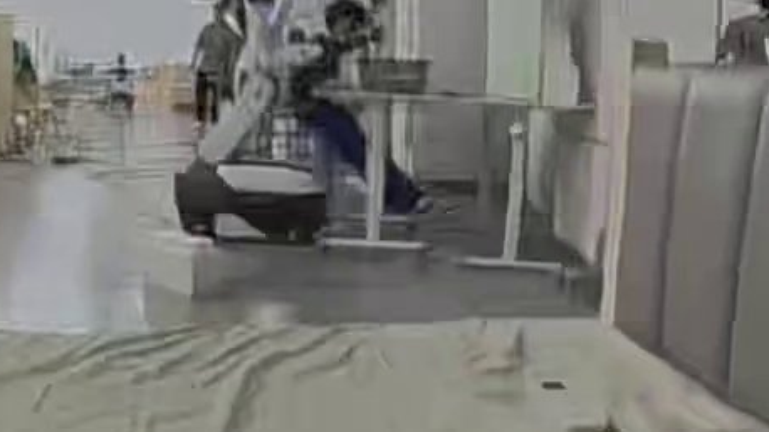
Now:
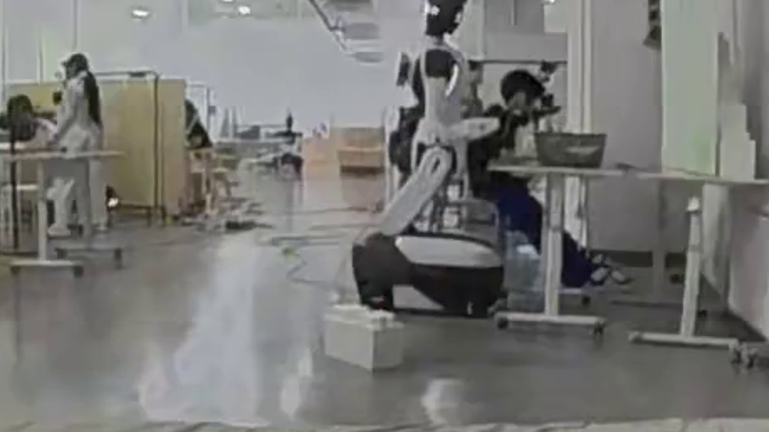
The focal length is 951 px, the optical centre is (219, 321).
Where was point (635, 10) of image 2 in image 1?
out of view
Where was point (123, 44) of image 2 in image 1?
out of view
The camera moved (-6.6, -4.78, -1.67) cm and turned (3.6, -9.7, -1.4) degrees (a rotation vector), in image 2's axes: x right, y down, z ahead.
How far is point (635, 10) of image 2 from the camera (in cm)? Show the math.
Match in image 1: out of view, so can't triangulate
Estimated depth: about 543.4 cm
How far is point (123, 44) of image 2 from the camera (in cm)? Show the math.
Match in image 1: out of view, so can't triangulate
Estimated depth: about 774.8 cm
